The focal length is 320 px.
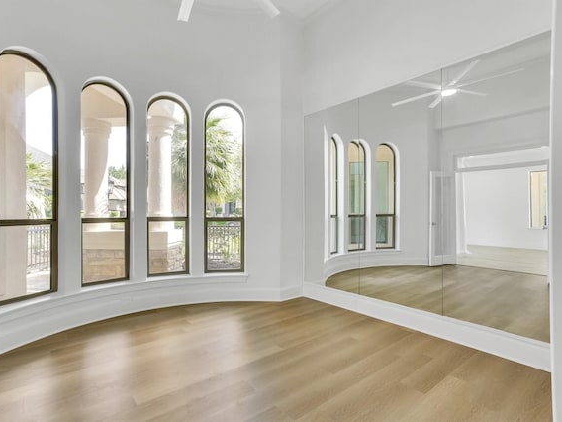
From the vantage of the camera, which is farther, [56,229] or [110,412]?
[56,229]

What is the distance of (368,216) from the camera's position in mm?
4045

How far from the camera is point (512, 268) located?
300cm

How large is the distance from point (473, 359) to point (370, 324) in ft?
3.43

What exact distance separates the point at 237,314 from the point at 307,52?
3.78 metres

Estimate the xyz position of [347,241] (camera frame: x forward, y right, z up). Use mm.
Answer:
(4320, 891, -405)

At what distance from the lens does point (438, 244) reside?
3.37m

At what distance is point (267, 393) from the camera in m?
2.20

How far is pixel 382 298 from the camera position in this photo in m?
3.80

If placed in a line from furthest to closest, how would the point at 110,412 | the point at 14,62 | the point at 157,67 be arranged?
the point at 157,67 > the point at 14,62 > the point at 110,412

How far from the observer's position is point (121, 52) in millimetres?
3738

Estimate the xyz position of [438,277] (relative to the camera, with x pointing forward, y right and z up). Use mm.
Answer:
(3341, 1619, -687)

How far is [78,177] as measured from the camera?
3457 mm

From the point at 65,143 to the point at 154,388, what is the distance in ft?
8.79

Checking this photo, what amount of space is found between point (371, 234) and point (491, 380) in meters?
1.92

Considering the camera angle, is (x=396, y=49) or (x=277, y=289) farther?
(x=277, y=289)

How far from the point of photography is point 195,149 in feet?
14.1

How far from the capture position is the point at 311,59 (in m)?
4.64

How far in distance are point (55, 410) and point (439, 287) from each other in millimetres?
3357

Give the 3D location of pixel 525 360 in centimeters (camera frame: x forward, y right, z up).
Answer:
(269, 201, -122)

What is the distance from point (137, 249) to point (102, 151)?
49.8 inches

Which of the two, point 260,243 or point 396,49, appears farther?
point 260,243

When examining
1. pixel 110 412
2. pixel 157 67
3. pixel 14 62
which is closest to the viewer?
pixel 110 412
